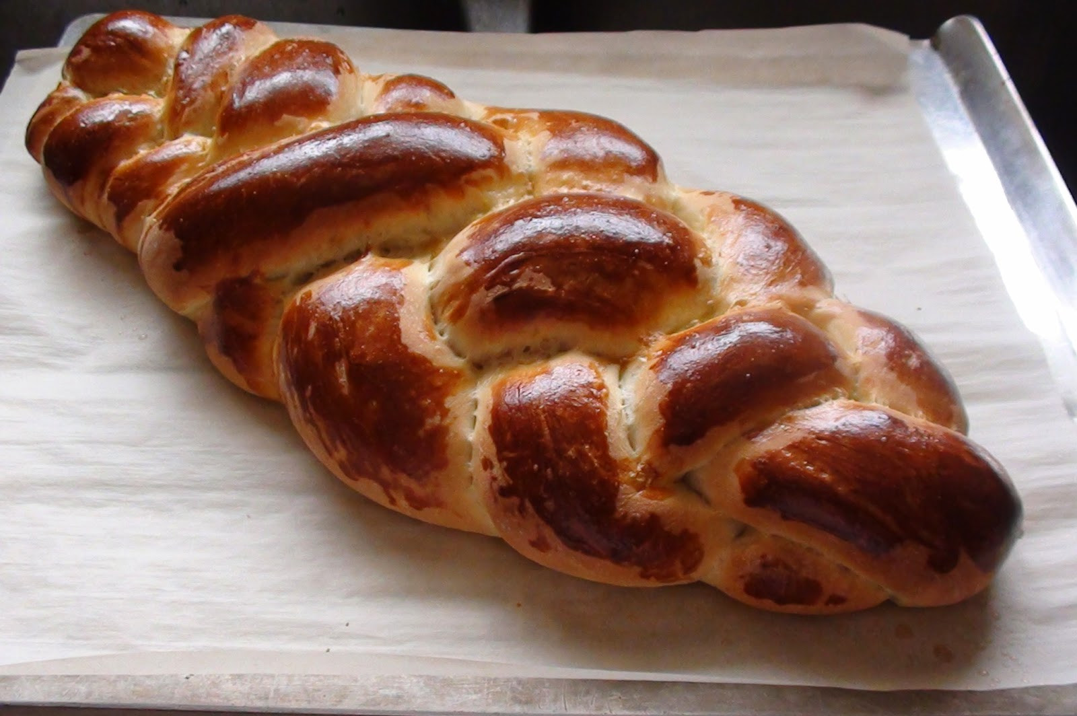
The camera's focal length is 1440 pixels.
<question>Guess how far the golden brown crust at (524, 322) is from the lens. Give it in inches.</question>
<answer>20.7 inches.</answer>
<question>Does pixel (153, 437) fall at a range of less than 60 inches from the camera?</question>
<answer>Yes.</answer>
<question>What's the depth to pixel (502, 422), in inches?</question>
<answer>20.1 inches.</answer>
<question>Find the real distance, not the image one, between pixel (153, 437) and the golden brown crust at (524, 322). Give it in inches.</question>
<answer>6.6 inches.</answer>
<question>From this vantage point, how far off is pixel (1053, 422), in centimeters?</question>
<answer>58.0 centimeters.</answer>
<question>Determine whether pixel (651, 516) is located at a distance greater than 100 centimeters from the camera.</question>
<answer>No.</answer>
